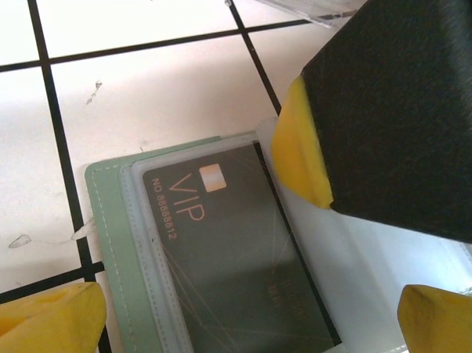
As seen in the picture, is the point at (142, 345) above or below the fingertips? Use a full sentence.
The point at (142, 345) appears below the fingertips in the picture.
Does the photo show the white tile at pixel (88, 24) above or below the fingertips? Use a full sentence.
In the photo, the white tile at pixel (88, 24) is above the fingertips.
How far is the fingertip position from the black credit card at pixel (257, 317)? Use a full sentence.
The black credit card sits 2.2 centimeters from the gripper's fingertips.
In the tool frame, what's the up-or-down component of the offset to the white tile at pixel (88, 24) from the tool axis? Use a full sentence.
In the wrist camera image, the vertical offset of the white tile at pixel (88, 24) from the gripper's pointing line is 7.7 centimeters up.
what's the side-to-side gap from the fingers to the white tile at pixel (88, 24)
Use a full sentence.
With respect to the gripper tips, the lateral displacement of the white tile at pixel (88, 24) is 8.2 centimeters left.
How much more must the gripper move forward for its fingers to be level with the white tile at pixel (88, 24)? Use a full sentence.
The remaining forward travel before the fingers are even with the white tile at pixel (88, 24) is 10.5 centimeters.
